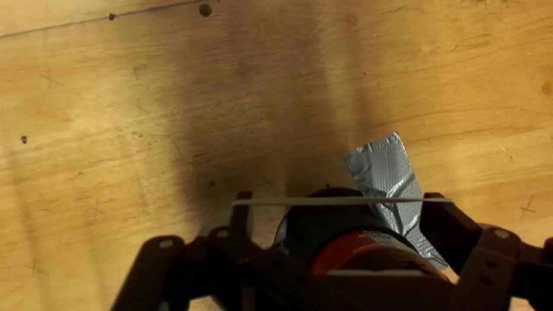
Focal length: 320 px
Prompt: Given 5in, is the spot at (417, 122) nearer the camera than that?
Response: No.

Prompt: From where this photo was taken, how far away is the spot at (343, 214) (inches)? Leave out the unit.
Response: 9.1

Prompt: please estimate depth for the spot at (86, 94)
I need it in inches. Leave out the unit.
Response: 9.5

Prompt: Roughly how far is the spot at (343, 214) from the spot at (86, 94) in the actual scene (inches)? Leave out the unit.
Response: 8.4

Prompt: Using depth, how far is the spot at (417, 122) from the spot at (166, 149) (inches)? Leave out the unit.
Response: 8.1

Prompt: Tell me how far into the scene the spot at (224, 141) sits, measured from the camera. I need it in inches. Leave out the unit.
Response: 9.9

